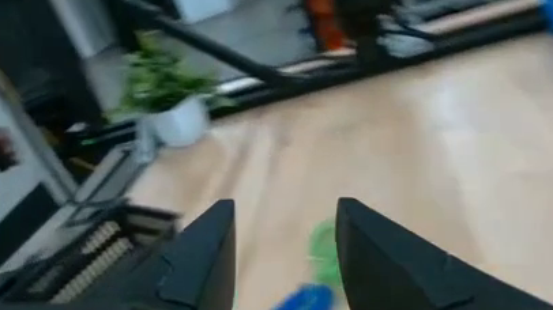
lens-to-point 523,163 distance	0.4 metres
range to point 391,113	0.6 metres
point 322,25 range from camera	2.7 metres
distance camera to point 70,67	2.8 metres
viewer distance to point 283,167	0.5 metres
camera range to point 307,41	2.9 metres
